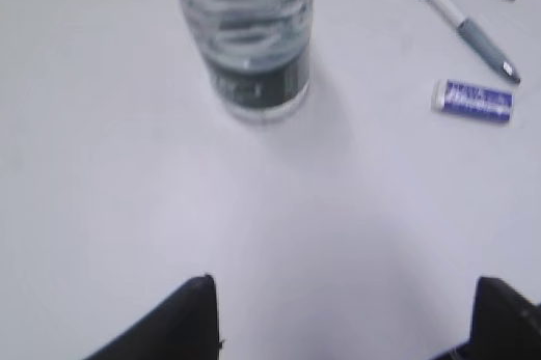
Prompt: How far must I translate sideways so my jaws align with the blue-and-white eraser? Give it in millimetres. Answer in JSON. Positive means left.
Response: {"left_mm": -84}

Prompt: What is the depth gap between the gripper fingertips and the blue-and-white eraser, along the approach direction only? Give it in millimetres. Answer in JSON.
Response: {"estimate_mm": 221}

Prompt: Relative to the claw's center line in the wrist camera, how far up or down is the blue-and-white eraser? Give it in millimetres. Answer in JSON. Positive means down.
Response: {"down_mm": -5}

